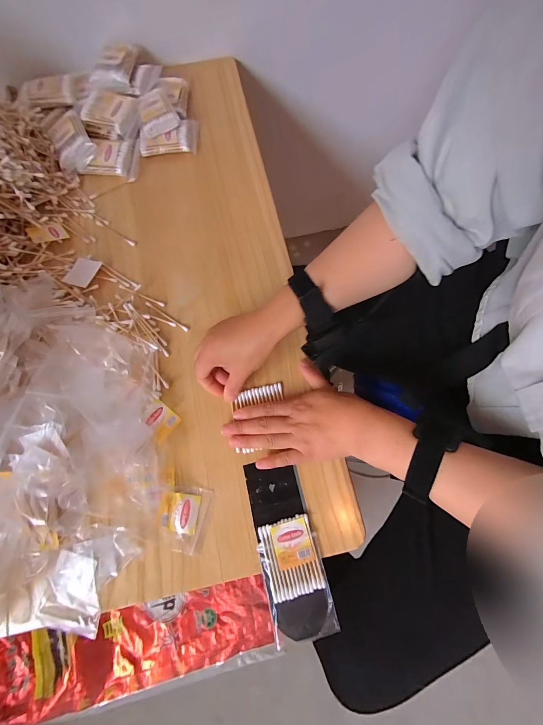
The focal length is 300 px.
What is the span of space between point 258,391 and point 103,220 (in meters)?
0.34

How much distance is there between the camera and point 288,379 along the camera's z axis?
37.5cm

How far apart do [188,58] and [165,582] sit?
784 millimetres

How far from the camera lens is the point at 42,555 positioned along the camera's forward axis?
0.31m

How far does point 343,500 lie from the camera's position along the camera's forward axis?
33.7 centimetres

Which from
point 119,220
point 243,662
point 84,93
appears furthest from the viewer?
point 243,662

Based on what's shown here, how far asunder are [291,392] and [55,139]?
52.1cm

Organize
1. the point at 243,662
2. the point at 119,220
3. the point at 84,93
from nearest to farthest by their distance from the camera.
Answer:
1. the point at 119,220
2. the point at 84,93
3. the point at 243,662

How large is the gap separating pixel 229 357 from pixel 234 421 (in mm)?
87

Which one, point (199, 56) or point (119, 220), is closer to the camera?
point (119, 220)

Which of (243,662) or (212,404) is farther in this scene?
(243,662)

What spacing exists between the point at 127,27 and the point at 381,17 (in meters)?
0.39

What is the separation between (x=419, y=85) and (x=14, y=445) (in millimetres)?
890

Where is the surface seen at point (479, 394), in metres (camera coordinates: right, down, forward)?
(0.213, 0.032, 0.307)

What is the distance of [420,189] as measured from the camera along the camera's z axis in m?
0.23

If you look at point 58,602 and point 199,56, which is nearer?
point 58,602

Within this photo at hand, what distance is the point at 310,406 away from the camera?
0.33 m

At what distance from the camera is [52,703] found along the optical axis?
2.248ft

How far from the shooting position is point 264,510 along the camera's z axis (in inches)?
13.16

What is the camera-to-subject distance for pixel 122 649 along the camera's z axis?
732 mm

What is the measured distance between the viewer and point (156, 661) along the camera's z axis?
28.47 inches

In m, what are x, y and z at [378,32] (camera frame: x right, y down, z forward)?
(0.175, -0.537, 0.488)

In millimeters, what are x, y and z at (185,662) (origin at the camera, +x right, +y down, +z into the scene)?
(-205, 718, 716)
